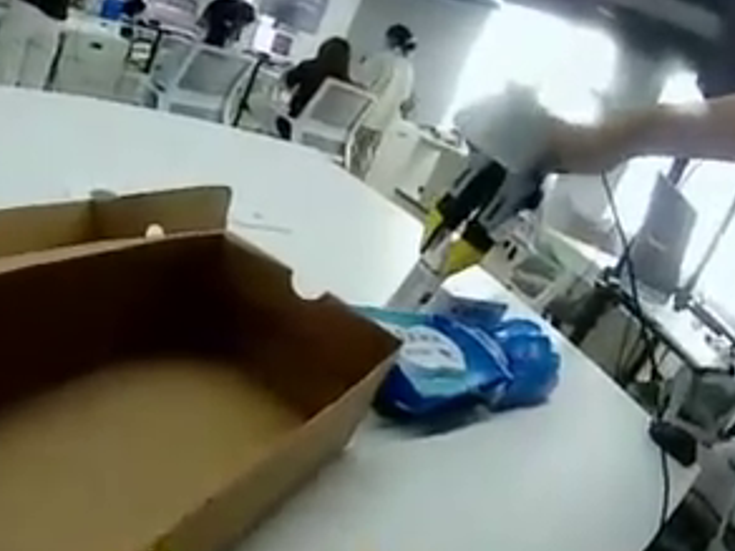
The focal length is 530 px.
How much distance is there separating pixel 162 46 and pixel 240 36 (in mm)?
494

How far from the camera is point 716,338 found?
1.513 m

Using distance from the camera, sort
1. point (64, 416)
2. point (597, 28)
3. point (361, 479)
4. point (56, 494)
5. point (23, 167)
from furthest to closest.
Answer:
point (597, 28) → point (23, 167) → point (361, 479) → point (64, 416) → point (56, 494)

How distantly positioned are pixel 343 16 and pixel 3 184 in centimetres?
556.6

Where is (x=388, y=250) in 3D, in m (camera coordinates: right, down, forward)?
(0.033, -0.038, 0.815)

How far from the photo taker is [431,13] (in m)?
5.099

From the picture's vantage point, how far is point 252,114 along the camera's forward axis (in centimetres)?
329.8

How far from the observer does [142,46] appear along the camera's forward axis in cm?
277.4

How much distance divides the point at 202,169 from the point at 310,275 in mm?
301

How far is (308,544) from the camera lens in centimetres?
26.8

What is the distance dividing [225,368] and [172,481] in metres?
0.120

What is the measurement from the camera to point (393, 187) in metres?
4.411

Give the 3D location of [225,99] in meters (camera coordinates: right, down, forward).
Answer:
(-0.717, -0.941, 2.628)

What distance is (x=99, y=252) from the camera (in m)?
0.274

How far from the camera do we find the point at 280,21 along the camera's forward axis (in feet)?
10.992

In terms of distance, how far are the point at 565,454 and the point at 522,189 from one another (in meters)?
0.264

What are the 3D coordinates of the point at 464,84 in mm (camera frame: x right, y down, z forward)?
(998, -1853, 4917)

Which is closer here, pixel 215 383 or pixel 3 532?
pixel 3 532

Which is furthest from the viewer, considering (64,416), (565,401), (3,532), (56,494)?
(565,401)

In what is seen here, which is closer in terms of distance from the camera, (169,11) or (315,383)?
(315,383)

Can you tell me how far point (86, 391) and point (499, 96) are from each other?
39.0 centimetres

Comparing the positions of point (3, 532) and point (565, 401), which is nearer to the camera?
point (3, 532)

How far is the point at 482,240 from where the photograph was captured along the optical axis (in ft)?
1.641
